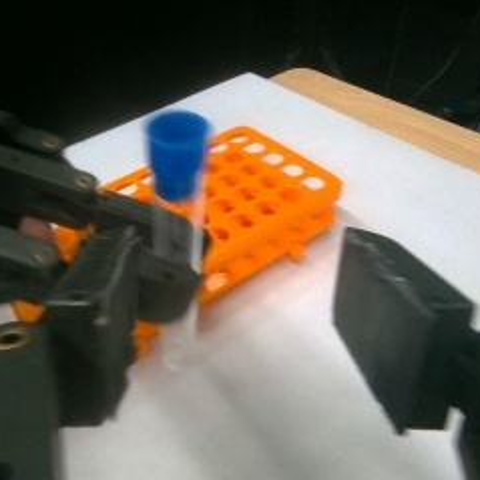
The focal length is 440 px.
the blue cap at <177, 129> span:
2.2 centimeters
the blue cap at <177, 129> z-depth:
10.7 centimeters
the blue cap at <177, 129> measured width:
1.3 centimeters
